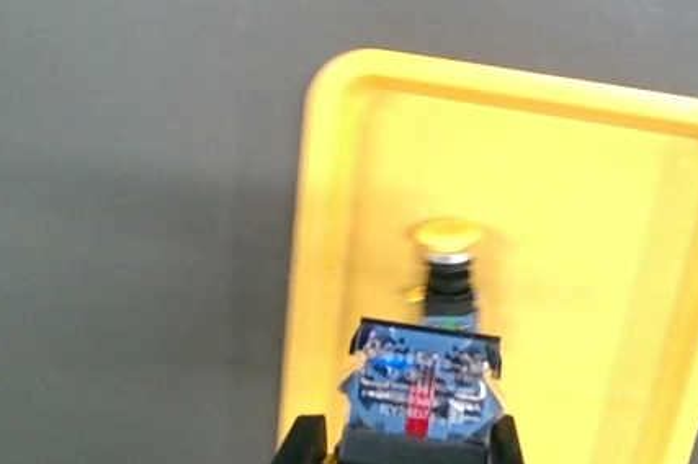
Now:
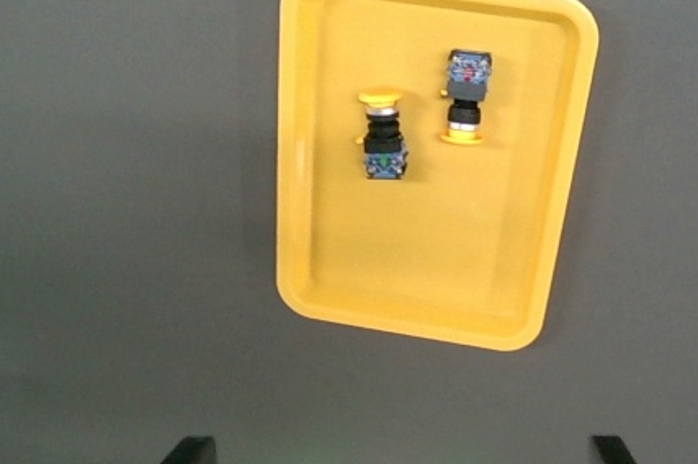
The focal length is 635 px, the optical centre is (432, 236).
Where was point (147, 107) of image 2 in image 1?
[98, 236]
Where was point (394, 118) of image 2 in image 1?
[466, 267]
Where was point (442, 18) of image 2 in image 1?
[538, 127]
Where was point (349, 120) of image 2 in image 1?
[397, 260]
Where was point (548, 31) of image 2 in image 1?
[689, 150]
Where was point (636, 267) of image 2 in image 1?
out of view
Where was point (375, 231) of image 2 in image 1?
hidden
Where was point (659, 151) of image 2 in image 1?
out of view
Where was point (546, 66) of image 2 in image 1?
[682, 195]
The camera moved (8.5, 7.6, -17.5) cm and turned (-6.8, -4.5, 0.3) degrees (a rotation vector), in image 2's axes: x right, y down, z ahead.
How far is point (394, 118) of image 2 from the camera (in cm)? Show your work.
Match in image 1: (466, 267)
Lens distortion: small
Without the rotation = (466, 267) rotated by (6.8, 4.5, -0.3) degrees = (516, 191)
Parallax in x = 516 - 394 = 122 px
Pixels from centre = 516 - 432 = 84 px
Depth = (focal length * move right - pixels from centre * move ahead) / parallax = (635 * 8.5 - 84 * (-17.5)) / 122 = (5397.5 - (-1470)) / 122 = 6867.5 / 122 = 56.3 cm
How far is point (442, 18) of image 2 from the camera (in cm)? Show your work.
Match in image 1: (538, 127)
Lens distortion: small
Without the rotation = (538, 127) rotated by (6.8, 4.5, -0.3) degrees = (593, 44)
Parallax in x = 593 - 442 = 151 px
Pixels from centre = 593 - 432 = 161 px
Depth = (focal length * move right - pixels from centre * move ahead) / parallax = (635 * 8.5 - 161 * (-17.5)) / 151 = (5397.5 - (-2817.5)) / 151 = 8215 / 151 = 54.4 cm
